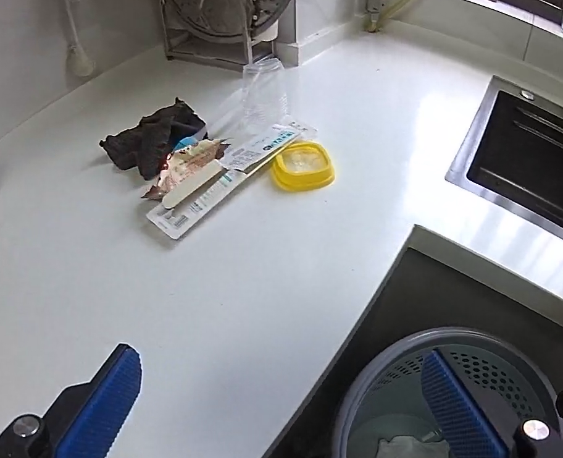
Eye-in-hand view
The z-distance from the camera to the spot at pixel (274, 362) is 28.9 centimeters.
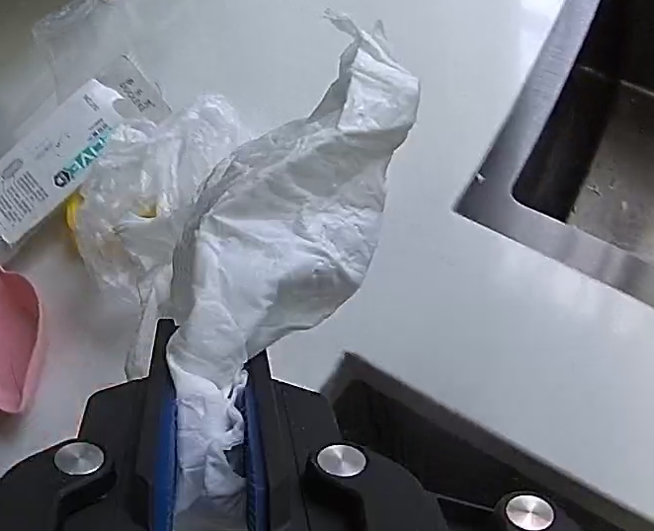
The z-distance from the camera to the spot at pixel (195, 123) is 33.6 centimeters.
